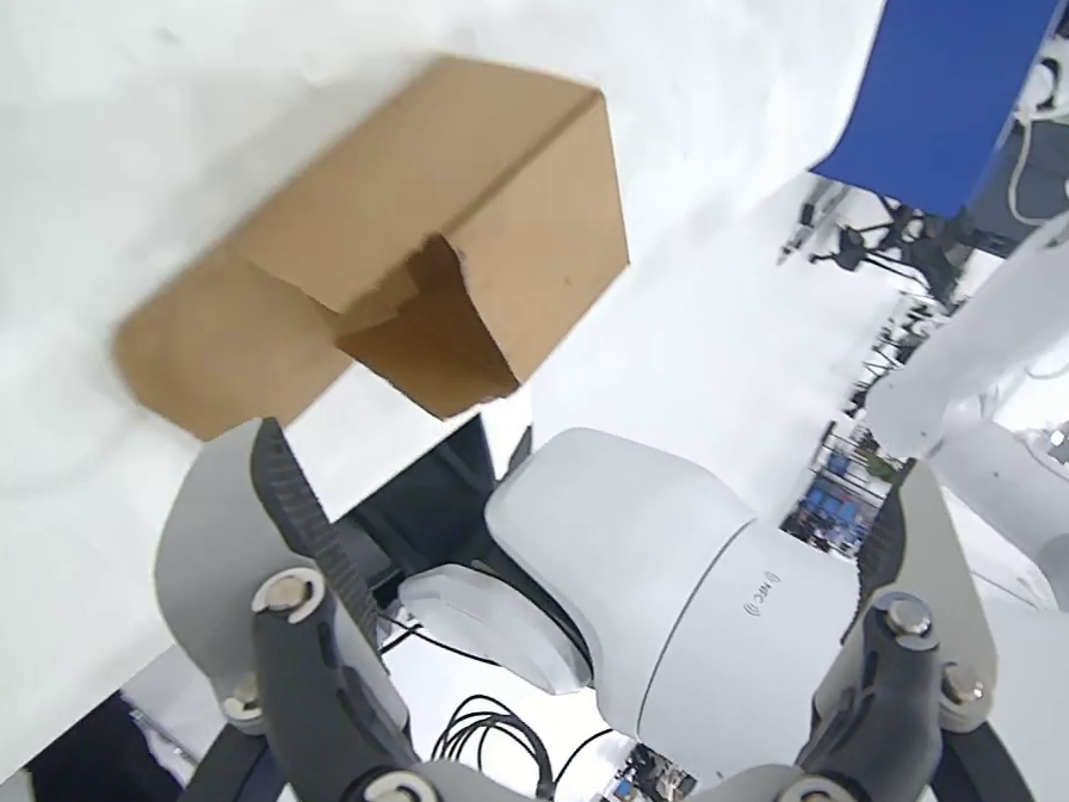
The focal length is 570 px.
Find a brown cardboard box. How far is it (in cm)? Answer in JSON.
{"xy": [448, 242], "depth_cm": 17.0}
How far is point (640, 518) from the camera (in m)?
0.46
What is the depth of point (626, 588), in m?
0.43
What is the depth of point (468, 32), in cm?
22.6
